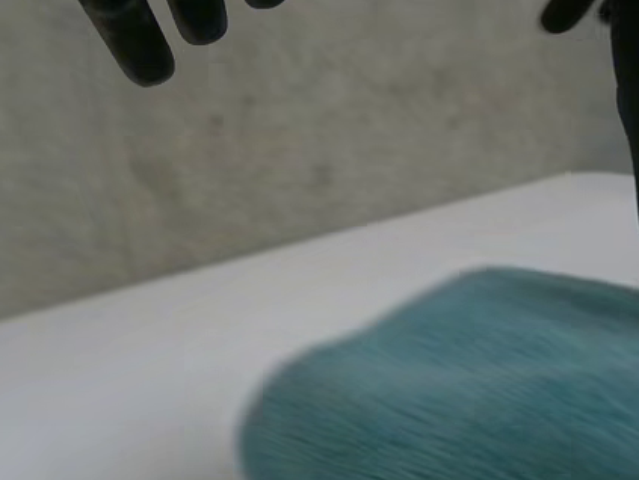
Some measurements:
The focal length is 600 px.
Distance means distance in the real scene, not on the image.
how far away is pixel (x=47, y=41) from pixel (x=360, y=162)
It comes to 34.5 centimeters.
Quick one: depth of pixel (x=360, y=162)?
Approximately 70.9 centimeters.
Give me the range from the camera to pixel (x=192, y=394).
The camera is 37.0 centimeters from pixel (x=192, y=394).
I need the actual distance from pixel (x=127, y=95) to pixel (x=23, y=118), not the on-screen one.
Around 9.1 centimeters.
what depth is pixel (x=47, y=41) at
Approximately 54.2 centimeters.
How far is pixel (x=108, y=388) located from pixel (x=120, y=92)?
Roughly 30.0 centimeters.
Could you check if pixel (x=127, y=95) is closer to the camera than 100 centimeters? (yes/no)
yes
